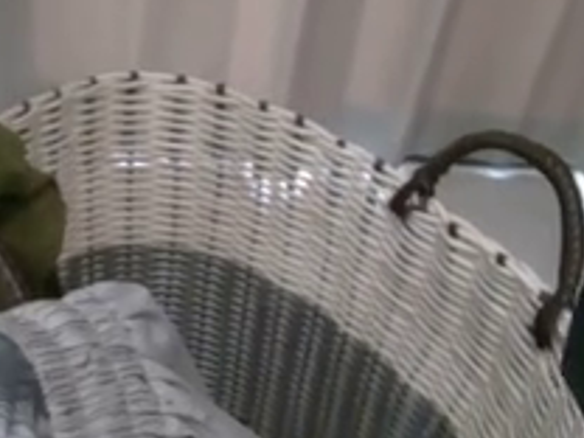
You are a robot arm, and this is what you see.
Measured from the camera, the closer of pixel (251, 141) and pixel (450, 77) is pixel (251, 141).
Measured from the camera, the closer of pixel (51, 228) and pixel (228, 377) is pixel (51, 228).
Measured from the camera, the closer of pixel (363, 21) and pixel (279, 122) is pixel (279, 122).
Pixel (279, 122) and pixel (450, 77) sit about 76.5 cm from each other.
